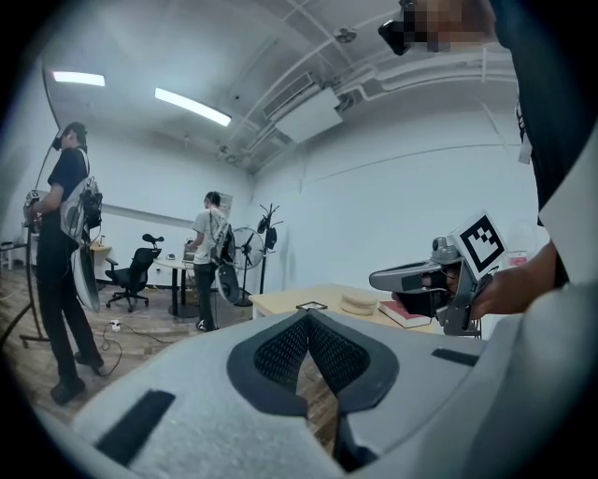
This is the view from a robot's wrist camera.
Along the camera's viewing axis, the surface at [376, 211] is 4 feet out.
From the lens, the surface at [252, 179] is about 11 feet away.
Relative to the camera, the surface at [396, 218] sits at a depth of 4 feet.
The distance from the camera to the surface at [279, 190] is 9 feet.
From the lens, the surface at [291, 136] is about 6 feet away.
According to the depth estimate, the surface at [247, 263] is 8 feet from the camera.
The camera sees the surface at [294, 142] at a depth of 8 feet.
